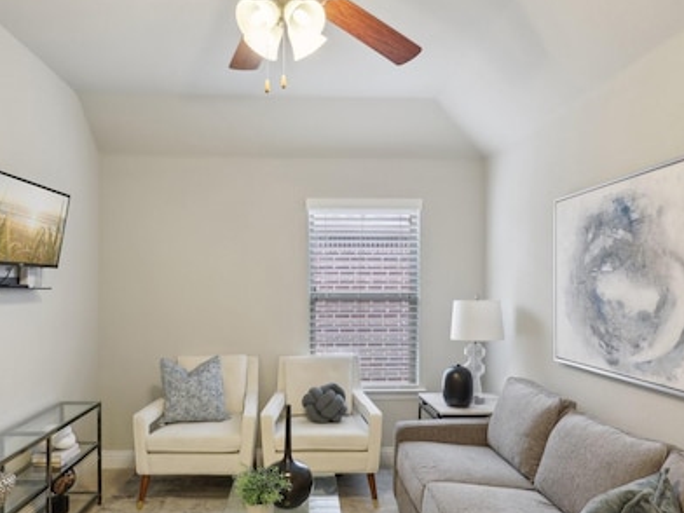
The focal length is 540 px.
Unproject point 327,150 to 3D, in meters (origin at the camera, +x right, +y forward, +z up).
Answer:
(-0.13, 4.52, 0.87)

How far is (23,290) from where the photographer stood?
3142 millimetres

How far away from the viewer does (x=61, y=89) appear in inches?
147

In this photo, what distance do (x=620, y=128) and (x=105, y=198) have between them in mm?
3748

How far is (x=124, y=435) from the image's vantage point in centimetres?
430

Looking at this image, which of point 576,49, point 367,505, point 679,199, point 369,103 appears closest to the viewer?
point 679,199

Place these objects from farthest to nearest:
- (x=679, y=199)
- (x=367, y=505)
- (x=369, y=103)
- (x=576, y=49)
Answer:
(x=369, y=103), (x=367, y=505), (x=576, y=49), (x=679, y=199)

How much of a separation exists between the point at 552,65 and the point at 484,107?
2.94ft

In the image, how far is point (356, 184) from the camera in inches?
182

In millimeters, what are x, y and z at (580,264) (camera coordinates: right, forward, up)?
(1290, 2974, -47)

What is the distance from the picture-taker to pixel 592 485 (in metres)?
2.18

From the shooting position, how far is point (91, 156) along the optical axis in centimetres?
426

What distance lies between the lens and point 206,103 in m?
4.06

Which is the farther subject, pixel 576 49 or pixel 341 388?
pixel 341 388

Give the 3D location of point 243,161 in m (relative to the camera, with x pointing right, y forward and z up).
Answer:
(-0.84, 4.53, 0.80)

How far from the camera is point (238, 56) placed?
2.46 m

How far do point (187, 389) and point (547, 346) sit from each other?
2483mm

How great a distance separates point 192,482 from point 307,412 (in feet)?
3.34

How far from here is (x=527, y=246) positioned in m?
3.79

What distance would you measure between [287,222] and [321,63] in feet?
4.76

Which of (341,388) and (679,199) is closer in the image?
(679,199)

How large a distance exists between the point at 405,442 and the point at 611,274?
60.4 inches

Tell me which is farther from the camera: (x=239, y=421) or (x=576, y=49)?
(x=239, y=421)
